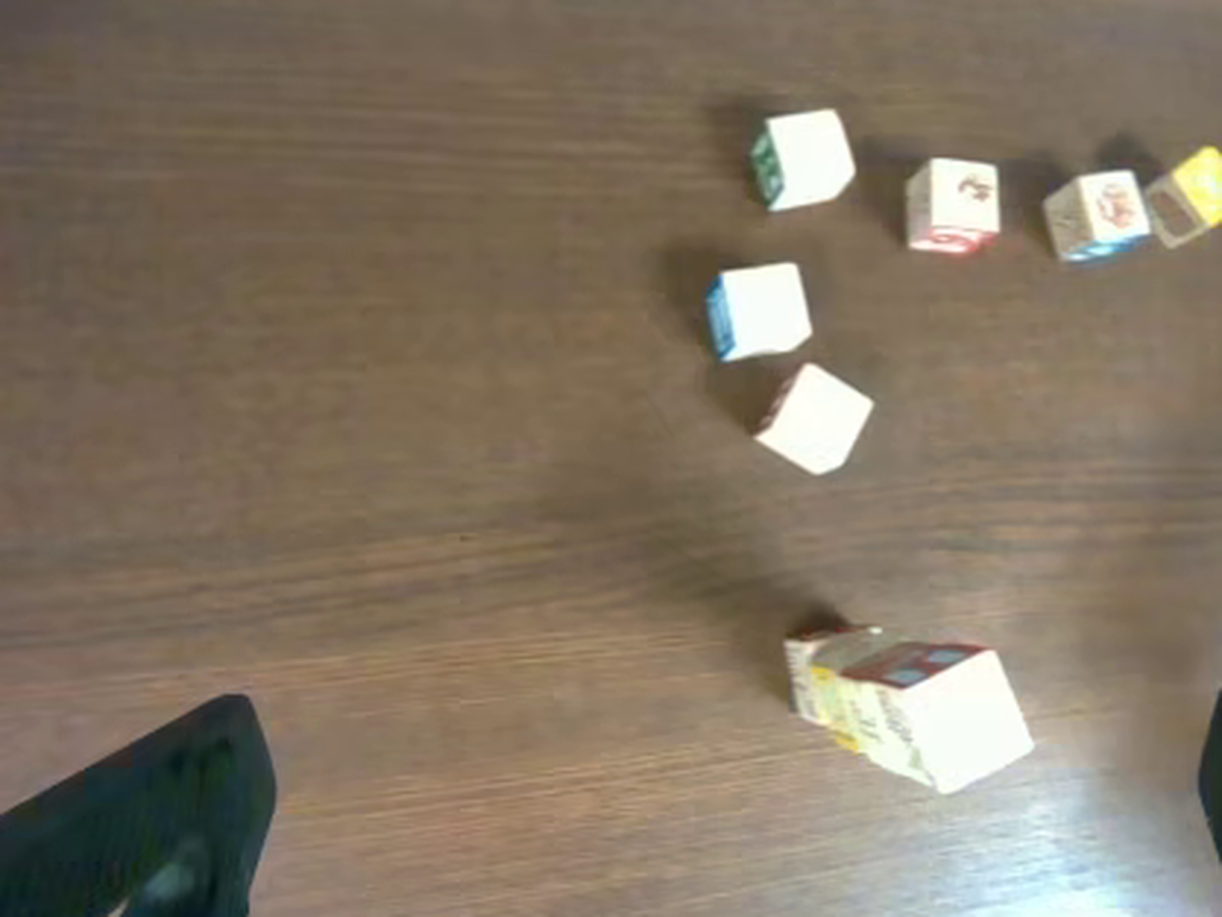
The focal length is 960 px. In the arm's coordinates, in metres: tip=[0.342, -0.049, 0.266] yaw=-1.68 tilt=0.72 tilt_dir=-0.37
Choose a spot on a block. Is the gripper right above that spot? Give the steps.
Block: at (804, 168)
Where the gripper would land: (574, 662)
Offset right in the image ~ 0.080 m
Offset up in the image ~ 0.195 m
Image right, in the arm's axes = (cos(yaw), sin(yaw)) = (cos(-1.68), sin(-1.68)) = (-0.109, -0.994)
Image up, in the arm's axes = (-sin(yaw), cos(yaw)) = (0.994, -0.109)
Move = offset right * image right + offset up * image up = 0.080 * (-0.109, -0.994) + 0.195 * (0.994, -0.109) = (0.185, -0.101) m
New position = tip + move = (0.342, -0.049) + (0.185, -0.101) = (0.527, -0.150) m
Length of the move = sqrt(0.185**2 + (-0.101)**2) = 0.211 m
Lined up (within 0.02 m)? 0.211 >= 0.02, so no
